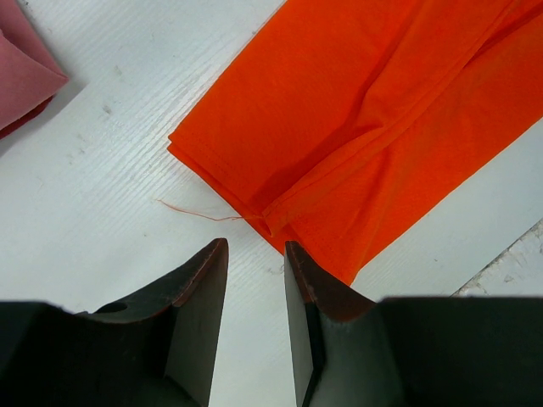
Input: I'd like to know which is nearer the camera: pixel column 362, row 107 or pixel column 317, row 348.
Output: Pixel column 317, row 348
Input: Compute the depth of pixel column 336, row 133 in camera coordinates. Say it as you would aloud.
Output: Two hundred sixty-four millimetres
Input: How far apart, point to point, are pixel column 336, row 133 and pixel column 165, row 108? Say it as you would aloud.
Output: One hundred thirty-four millimetres
